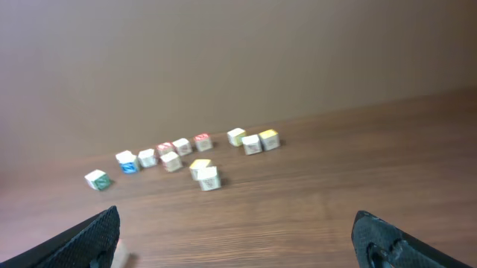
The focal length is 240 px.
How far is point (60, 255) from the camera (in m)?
0.064
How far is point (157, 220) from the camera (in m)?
0.390
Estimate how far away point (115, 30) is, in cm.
55.5
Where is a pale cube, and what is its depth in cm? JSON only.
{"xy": [207, 174], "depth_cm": 42.7}
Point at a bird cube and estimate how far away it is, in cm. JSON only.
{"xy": [98, 181], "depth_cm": 51.9}
